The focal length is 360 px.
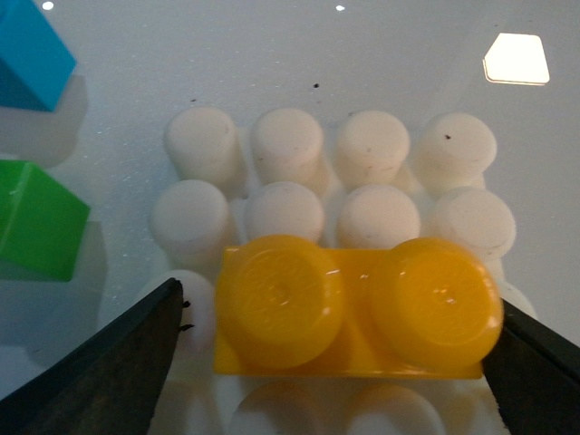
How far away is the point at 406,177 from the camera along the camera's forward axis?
5.64 inches

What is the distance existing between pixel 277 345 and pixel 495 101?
158 millimetres

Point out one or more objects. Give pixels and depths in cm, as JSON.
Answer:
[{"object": "green brick", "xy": [36, 222], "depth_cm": 11.5}, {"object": "yellow block", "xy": [353, 309], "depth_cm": 8.6}, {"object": "blue brick", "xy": [32, 54], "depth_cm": 15.0}]

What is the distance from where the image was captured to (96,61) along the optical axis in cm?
17.4

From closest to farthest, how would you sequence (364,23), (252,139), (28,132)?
1. (252,139)
2. (28,132)
3. (364,23)

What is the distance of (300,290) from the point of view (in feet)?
0.244

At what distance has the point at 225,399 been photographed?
0.112m

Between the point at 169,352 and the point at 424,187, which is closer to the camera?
the point at 169,352

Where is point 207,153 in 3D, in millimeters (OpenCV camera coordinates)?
(-28, -24, 125)

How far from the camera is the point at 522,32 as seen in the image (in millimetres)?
182

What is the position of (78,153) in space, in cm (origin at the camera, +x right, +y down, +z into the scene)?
(-9.1, -3.0, 15.5)

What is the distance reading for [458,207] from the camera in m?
0.118

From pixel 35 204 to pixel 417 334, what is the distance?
117 millimetres

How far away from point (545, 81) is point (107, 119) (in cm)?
20.5

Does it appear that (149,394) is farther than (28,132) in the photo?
No

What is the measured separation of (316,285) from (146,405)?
0.049 metres

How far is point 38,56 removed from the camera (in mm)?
153

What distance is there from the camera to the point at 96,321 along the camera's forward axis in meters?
0.129
